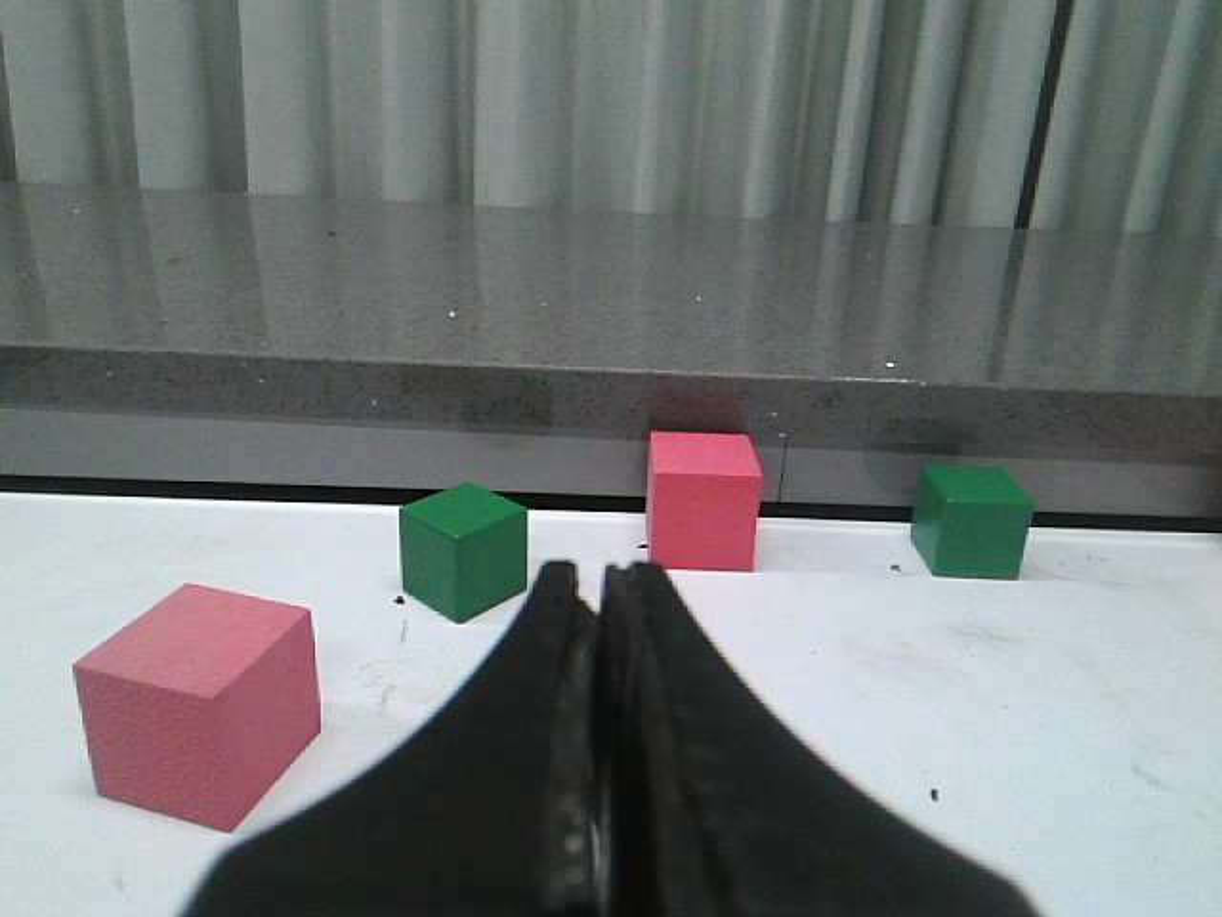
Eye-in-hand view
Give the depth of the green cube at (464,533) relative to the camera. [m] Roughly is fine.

0.46 m

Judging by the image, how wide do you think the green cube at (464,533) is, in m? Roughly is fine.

0.06 m

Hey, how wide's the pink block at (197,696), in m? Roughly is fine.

0.09 m

